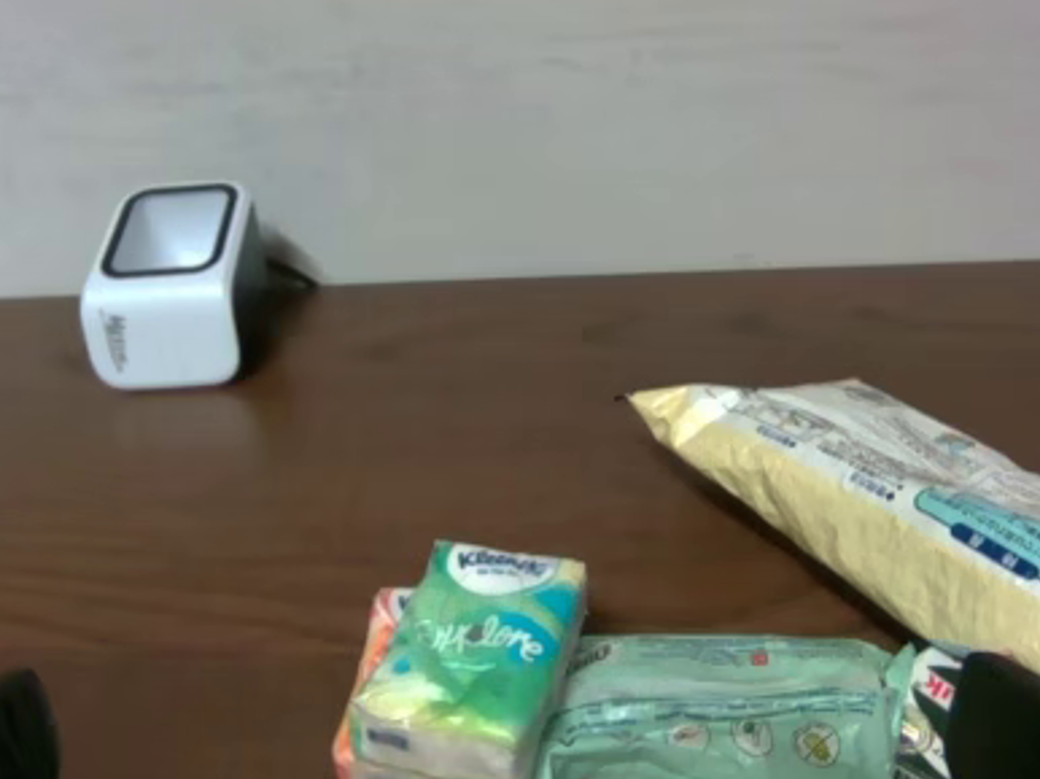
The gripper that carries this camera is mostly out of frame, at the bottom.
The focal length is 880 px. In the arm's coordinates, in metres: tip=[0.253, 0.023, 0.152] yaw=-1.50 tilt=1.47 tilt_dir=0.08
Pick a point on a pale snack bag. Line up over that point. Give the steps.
Pale snack bag: pixel (1019, 567)
Going straight down, the gripper lands: below the picture
Error right in the picture ≈ 0.142 m
Error up in the picture ≈ 0.129 m
Picture right, in the arm's axes = (cos(yaw), sin(yaw)) = (cos(-1.50), sin(-1.50)) = (0.071, -0.997)
Picture up, in the arm's axes = (-sin(yaw), cos(yaw)) = (0.997, 0.071)
Move = error right · picture right + error up · picture up = 0.142 · (0.071, -0.997) + 0.129 · (0.997, 0.071) = (0.139, -0.132) m
Goal = tip + move = (0.253, 0.023) + (0.139, -0.132) = (0.392, -0.109) m
Length of the move = √(0.139² + (-0.132)²) = 0.192 m
Lined up already (within 0.02 m)? 0.192 ≥ 0.02, so no
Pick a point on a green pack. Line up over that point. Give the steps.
Green pack: pixel (456, 699)
Going straight down, the gripper lands: below the picture
Error right in the picture ≈ -0.020 m
Error up in the picture ≈ 0.106 m
Picture right, in the arm's axes = (cos(yaw), sin(yaw)) = (cos(-1.50), sin(-1.50)) = (0.071, -0.997)
Picture up, in the arm's axes = (-sin(yaw), cos(yaw)) = (0.997, 0.071)
Move = error right · picture right + error up · picture up = -0.020 · (0.071, -0.997) + 0.106 · (0.997, 0.071) = (0.104, 0.027) m
Goal = tip + move = (0.253, 0.023) + (0.104, 0.027) = (0.357, 0.050) m
Length of the move = √(0.104² + 0.027²) = 0.107 m
Lined up already (within 0.02 m)? 0.107 ≥ 0.02, so no
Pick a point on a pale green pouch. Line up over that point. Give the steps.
Pale green pouch: pixel (739, 729)
Going straight down, the gripper lands: below the picture
Error right in the picture ≈ 0.060 m
Error up in the picture ≈ 0.107 m
Picture right, in the arm's axes = (cos(yaw), sin(yaw)) = (cos(-1.50), sin(-1.50)) = (0.071, -0.997)
Picture up, in the arm's axes = (-sin(yaw), cos(yaw)) = (0.997, 0.071)
Move = error right · picture right + error up · picture up = 0.060 · (0.071, -0.997) + 0.107 · (0.997, 0.071) = (0.111, -0.052) m
Goal = tip + move = (0.253, 0.023) + (0.111, -0.052) = (0.364, -0.029) m
Length of the move = √(0.111² + (-0.052)²) = 0.123 m
Lined up already (within 0.02 m)? 0.123 ≥ 0.02, so no
